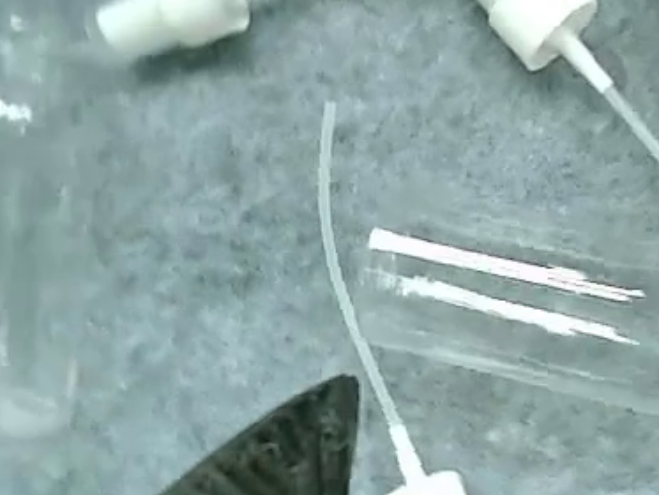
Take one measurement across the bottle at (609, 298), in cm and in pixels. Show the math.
Physical size ≈ 4.2 cm
Opposite edges: (596, 398), (618, 240)
Size in the image = sqrt((618 - 596)^2 + (398 - 240)^2) = 160 px
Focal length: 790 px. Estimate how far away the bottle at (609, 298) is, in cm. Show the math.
Distance = focal length * physical size / size in the image = 790 * 4.2 / 160 = 20.7 cm
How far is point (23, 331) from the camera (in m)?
0.255
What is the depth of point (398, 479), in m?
0.226
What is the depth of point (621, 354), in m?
0.210
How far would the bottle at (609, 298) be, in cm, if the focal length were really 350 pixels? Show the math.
Distance = focal length * physical size / size in the image = 350 * 4.2 / 160 = 9.2 cm
